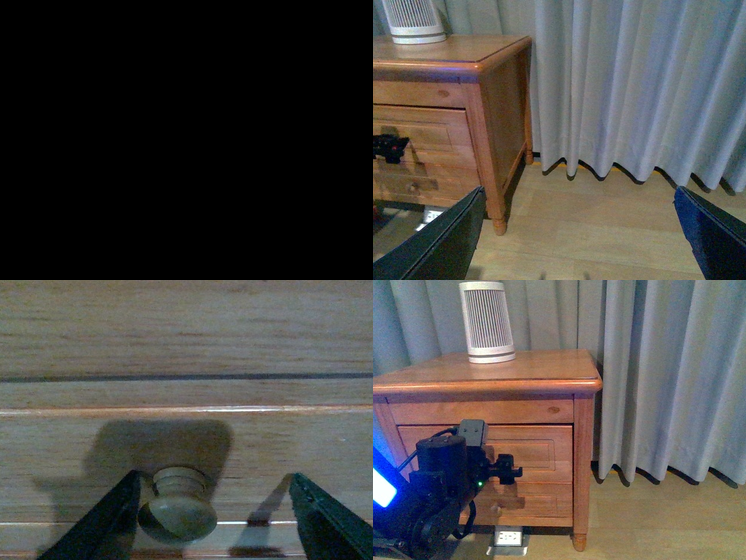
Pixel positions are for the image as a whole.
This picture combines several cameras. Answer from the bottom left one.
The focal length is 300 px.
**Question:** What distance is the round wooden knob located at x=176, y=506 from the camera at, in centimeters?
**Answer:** Roughly 8.5 cm.

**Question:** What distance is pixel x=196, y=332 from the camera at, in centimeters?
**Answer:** Roughly 6.5 cm.

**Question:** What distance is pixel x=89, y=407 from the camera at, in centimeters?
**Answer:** Roughly 7.9 cm.

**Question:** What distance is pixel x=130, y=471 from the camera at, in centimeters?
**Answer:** Roughly 9.5 cm.

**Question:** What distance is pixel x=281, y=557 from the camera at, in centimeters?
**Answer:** Roughly 15.3 cm.

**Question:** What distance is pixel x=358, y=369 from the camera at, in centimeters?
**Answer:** Roughly 7.1 cm.

